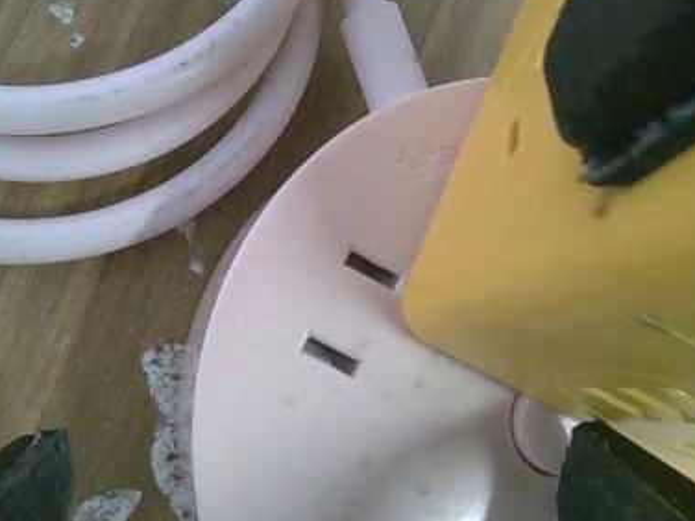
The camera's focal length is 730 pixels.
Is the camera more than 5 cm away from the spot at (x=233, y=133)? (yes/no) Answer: Yes
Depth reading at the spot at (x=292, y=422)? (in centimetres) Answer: 9 cm
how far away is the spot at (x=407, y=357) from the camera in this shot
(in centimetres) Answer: 10 cm
